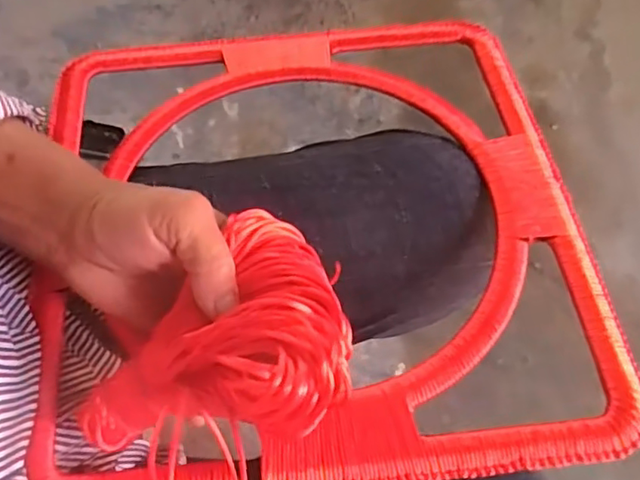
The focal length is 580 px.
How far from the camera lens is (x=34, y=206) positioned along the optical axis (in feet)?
0.94

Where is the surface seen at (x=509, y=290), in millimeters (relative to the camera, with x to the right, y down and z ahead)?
(109, 30, 345)

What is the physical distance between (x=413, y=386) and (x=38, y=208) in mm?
217

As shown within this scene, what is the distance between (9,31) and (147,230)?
0.82 metres

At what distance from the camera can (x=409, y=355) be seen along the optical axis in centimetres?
78.7

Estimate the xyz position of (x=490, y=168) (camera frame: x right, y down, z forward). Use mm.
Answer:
(111, -46, 389)

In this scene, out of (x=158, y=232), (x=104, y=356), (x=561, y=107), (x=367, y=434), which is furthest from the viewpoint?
(x=561, y=107)

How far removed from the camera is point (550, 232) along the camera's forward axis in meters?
0.36

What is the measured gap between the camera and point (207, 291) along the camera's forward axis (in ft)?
0.89

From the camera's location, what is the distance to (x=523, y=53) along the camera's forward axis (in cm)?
92.0

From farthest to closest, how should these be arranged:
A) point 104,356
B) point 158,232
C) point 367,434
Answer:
point 104,356 > point 367,434 > point 158,232

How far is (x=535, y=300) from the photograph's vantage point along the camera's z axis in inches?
33.04

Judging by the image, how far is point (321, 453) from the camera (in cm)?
29.4

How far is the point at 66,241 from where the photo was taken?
286 millimetres

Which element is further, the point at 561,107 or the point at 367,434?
the point at 561,107

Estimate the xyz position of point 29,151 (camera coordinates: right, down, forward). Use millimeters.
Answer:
(-148, -45, 290)

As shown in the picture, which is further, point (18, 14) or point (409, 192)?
point (18, 14)

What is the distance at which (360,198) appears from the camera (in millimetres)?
366

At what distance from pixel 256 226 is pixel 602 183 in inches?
28.33

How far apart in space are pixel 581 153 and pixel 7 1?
3.050 feet

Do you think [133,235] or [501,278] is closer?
[133,235]

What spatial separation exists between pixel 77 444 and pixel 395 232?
221 mm

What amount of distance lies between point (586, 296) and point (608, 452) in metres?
0.09
